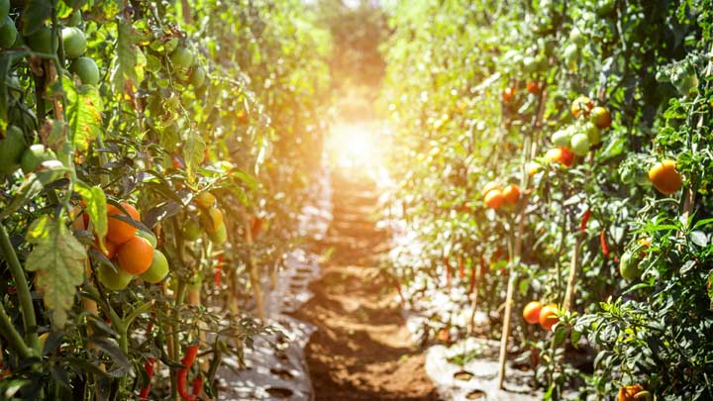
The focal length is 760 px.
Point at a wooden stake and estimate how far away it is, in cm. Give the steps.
Location: (519, 240)
Endpoints: (498, 385), (543, 88)
Size in the image = sqrt((543 - 498)**2 + (385 - 88)**2) = 300 px
True size ~ 120.0 cm
Distance = focal length * true size / size in the image = 760 * 120.0 / 300 = 304.0 cm
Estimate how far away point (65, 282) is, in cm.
142.5
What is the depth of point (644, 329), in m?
2.151
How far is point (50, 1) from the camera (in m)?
1.483
